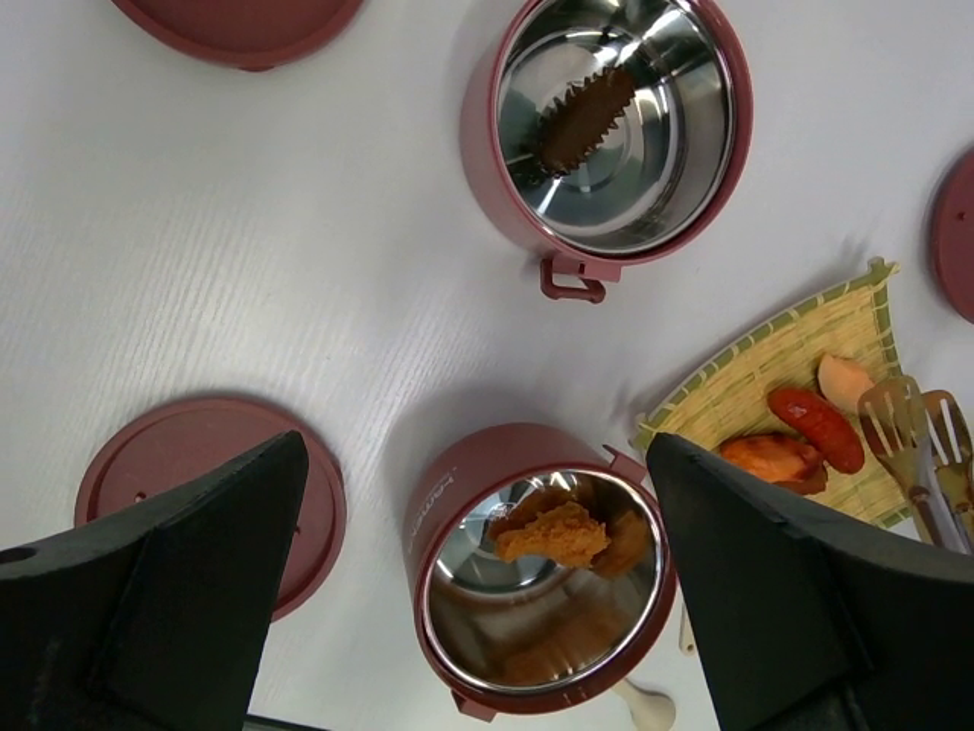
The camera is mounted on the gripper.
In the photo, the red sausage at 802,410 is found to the right of the gripper.
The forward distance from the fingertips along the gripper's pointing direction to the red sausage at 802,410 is 162 mm.
